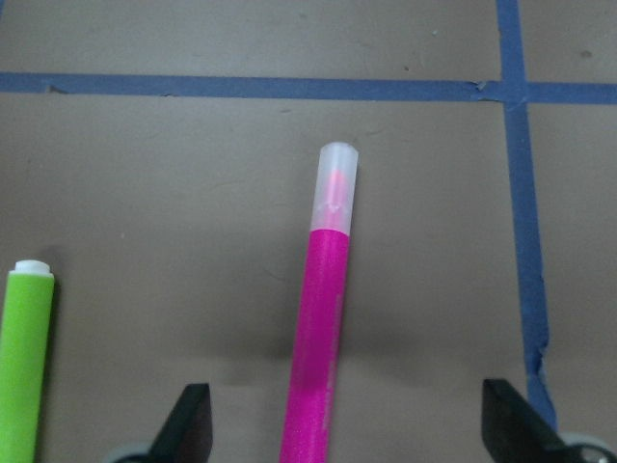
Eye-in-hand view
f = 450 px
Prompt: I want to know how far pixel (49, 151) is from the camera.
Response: 19.2 cm

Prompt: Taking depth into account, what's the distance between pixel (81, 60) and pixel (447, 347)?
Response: 19.9 cm

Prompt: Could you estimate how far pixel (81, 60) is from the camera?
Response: 20.2 cm

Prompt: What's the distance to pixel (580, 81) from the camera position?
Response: 19.2 cm

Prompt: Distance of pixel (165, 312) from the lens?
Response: 17.3 cm

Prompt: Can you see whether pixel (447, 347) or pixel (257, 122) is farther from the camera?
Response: pixel (257, 122)

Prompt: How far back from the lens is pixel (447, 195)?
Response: 18.1 cm

